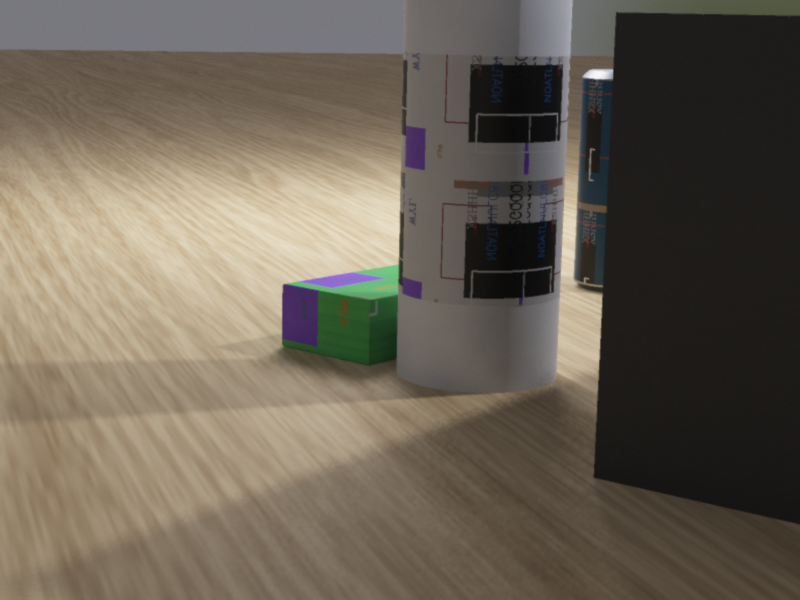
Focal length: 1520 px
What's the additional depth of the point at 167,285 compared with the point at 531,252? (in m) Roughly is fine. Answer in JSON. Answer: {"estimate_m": 0.25}
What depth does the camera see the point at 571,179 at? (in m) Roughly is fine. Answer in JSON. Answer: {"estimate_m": 1.55}
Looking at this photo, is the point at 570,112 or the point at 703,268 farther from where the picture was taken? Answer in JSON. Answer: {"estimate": "point at 570,112"}
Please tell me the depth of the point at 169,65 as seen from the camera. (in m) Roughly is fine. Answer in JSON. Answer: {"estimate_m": 4.00}
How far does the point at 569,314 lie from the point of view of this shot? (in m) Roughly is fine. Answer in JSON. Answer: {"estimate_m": 0.86}
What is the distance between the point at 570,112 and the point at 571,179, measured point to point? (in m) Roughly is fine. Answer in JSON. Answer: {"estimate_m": 1.02}
